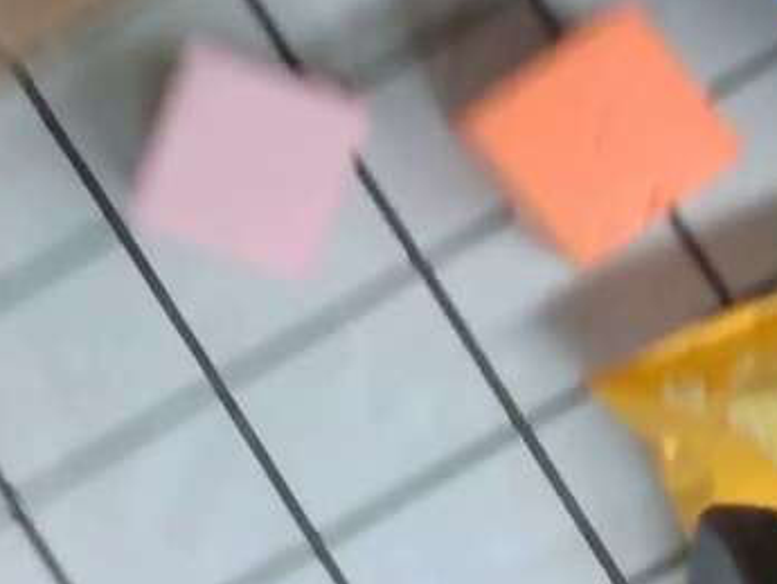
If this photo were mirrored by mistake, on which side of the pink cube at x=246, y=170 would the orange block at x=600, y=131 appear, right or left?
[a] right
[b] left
b
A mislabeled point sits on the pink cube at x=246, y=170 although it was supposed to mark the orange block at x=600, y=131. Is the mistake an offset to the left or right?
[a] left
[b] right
a
